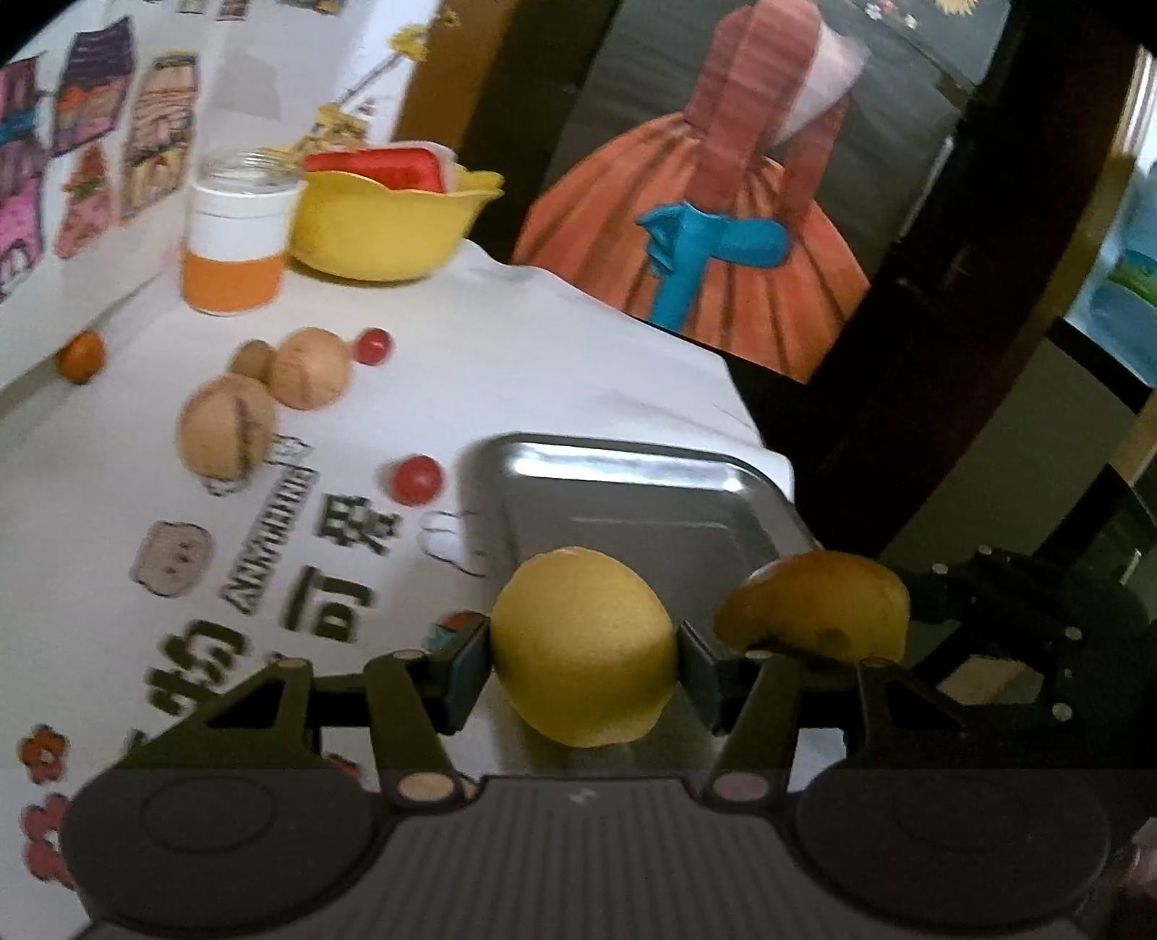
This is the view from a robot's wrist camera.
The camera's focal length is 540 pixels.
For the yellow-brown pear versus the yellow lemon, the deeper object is the yellow-brown pear.
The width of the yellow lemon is 5.1 cm.
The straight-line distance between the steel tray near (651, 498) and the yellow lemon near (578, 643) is 18.4 cm.
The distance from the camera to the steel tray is 31.1 cm.
